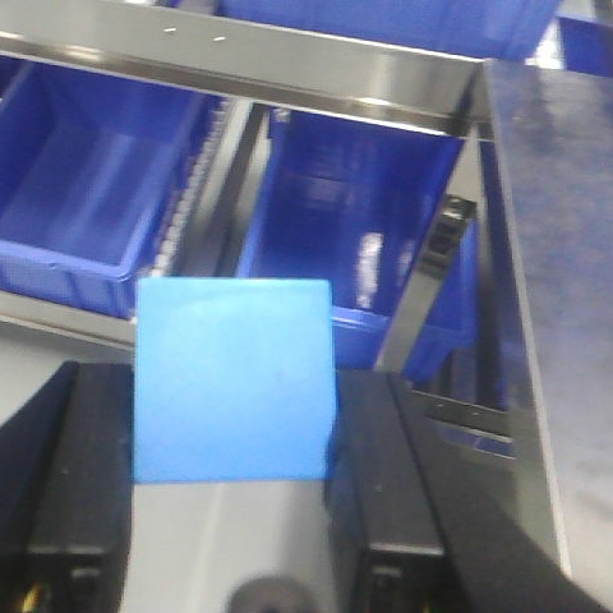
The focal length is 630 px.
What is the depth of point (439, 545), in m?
0.078
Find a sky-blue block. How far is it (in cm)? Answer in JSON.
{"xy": [235, 390], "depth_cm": 11.4}
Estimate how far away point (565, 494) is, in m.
0.294
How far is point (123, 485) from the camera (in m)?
0.092
